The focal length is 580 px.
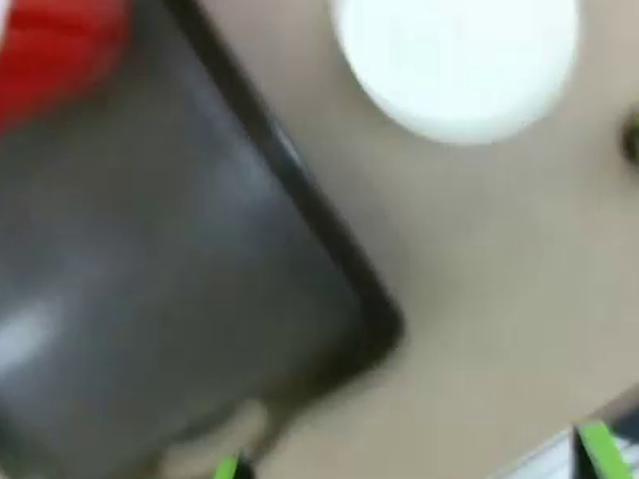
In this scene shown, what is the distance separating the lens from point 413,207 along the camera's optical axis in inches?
12.35

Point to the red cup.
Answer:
(37, 12)

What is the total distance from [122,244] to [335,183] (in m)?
0.118

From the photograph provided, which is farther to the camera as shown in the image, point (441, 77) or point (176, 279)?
point (176, 279)

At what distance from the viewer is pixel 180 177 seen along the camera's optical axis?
0.962ft

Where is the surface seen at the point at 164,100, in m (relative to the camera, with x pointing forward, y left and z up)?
(0.285, 0.080, 0.070)

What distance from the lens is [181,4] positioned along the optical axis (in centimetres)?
27.0

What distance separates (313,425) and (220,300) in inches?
3.79

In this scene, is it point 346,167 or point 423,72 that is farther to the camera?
point 346,167

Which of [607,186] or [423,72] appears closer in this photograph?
[423,72]

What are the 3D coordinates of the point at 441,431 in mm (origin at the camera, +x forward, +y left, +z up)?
(345, -74, -121)

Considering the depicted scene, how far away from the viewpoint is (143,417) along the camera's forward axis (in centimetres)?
32.2

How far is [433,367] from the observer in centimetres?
33.6

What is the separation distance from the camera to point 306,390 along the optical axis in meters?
0.329

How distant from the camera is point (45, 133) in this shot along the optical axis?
28.5 centimetres

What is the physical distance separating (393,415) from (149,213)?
0.185 meters

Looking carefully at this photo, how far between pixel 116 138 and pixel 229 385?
148 millimetres

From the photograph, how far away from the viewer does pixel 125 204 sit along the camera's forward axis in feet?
0.965
